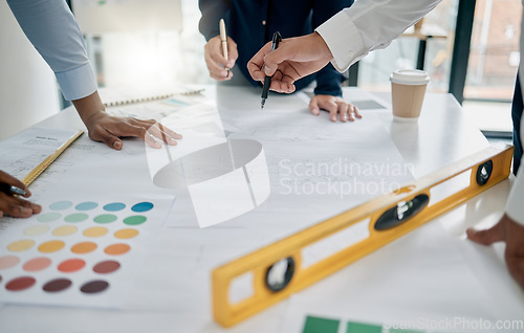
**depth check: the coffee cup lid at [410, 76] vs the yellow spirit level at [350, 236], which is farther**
the coffee cup lid

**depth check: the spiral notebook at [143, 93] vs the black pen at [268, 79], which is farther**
the spiral notebook

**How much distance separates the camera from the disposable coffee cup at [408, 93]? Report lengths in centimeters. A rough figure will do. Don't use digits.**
one hundred thirty-six centimetres

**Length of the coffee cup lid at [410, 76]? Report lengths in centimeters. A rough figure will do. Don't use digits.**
eight centimetres

